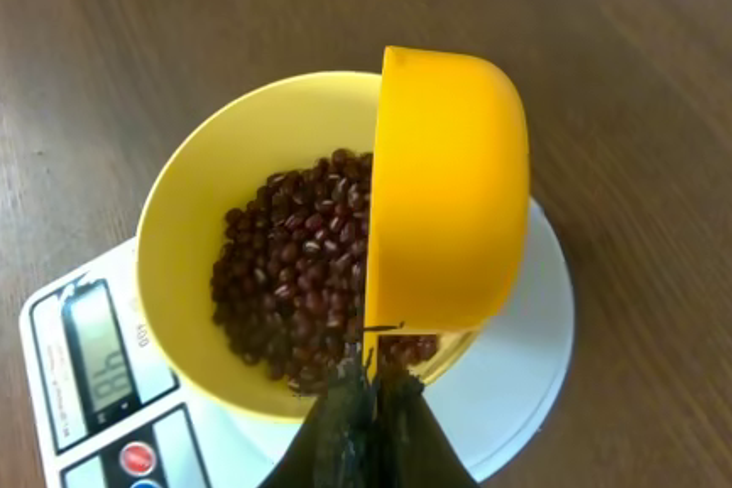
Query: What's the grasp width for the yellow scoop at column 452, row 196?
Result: 3.4 cm
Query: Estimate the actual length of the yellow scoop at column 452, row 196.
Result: 6.4 cm
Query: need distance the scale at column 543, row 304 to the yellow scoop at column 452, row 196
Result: 10.8 cm
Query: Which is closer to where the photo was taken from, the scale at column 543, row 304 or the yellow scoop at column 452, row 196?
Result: the yellow scoop
